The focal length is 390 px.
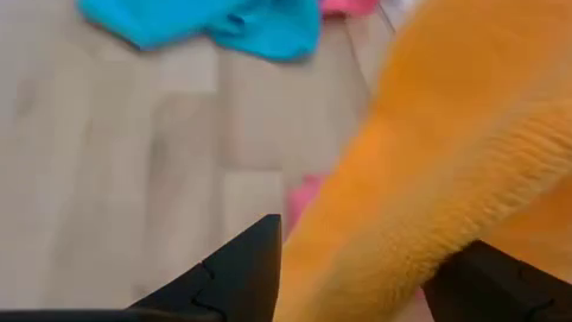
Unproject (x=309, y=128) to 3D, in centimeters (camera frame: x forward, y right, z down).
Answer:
(31.4, 1.9, -2.6)

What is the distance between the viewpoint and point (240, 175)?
27.8 cm

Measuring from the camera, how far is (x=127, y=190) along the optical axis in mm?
258

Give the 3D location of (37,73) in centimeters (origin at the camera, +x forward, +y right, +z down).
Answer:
(30.6, -18.7, -6.6)

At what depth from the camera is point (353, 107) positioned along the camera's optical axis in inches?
13.21

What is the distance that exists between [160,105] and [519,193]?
27.5 cm

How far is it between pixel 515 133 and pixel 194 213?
0.693ft

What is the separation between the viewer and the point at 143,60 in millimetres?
331

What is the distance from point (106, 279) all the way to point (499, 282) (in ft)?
0.703

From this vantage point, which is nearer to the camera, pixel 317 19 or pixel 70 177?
pixel 70 177

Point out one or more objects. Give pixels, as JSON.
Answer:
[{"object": "hanging cloth", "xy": [499, 125]}]

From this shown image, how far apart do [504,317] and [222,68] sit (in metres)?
0.312

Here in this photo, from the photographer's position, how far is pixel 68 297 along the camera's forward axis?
215 millimetres

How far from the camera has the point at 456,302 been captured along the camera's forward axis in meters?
0.079

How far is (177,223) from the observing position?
9.80 inches

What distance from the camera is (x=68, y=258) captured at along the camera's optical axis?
228 mm

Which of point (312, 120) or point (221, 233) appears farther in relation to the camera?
point (312, 120)

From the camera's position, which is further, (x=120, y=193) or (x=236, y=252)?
(x=120, y=193)
